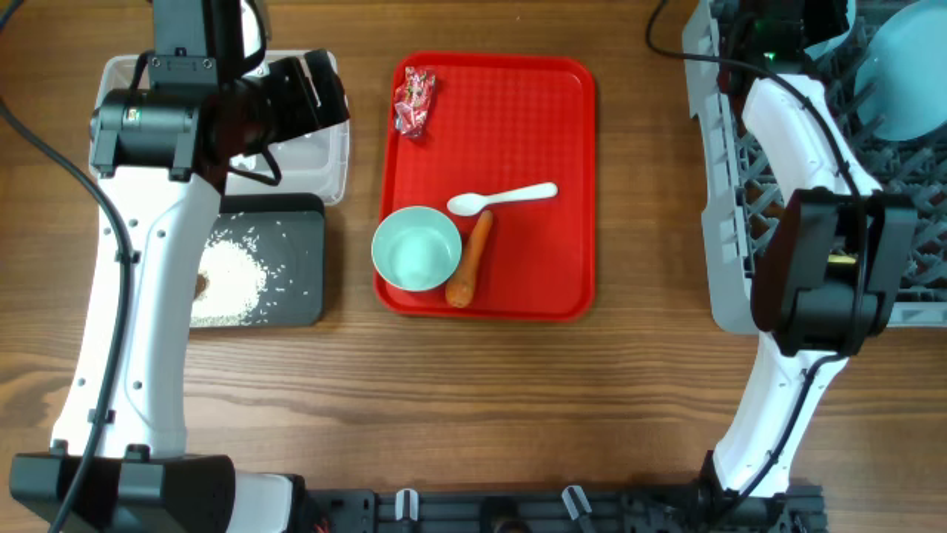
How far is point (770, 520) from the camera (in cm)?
68.7
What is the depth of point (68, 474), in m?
0.420
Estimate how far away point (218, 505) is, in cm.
45.7
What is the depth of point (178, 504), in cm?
39.6
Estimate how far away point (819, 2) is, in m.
0.747
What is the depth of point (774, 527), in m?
0.694
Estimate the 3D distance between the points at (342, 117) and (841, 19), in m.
0.551
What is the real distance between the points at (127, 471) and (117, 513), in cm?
7.5
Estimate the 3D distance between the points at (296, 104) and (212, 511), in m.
0.344
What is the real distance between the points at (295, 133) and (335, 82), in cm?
5.9
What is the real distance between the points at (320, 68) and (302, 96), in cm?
3.6
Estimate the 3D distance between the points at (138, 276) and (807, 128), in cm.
54.1
